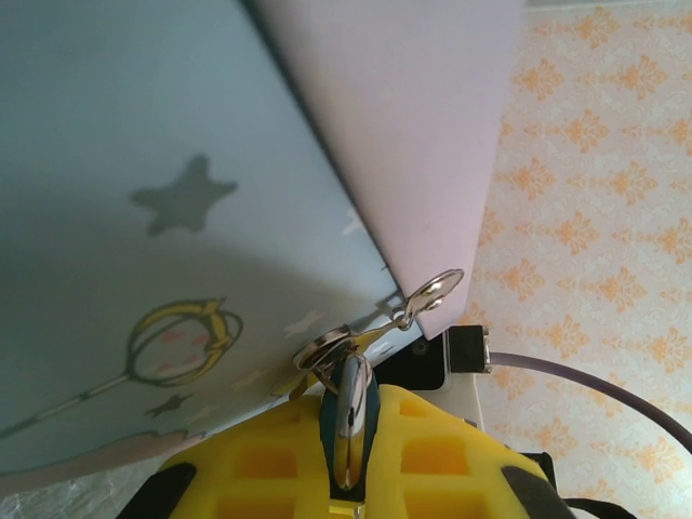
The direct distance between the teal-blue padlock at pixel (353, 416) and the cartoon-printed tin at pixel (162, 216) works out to 4.5 centimetres.
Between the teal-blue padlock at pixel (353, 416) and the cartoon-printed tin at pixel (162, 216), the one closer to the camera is the cartoon-printed tin.
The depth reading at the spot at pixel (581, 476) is 56.9 centimetres.
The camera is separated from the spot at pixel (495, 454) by 6.6 centimetres.
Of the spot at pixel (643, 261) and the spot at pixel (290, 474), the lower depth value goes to the spot at pixel (290, 474).
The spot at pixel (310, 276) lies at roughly 6.4 centimetres from the camera.
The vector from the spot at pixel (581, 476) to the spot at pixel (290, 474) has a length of 65.3 centimetres.
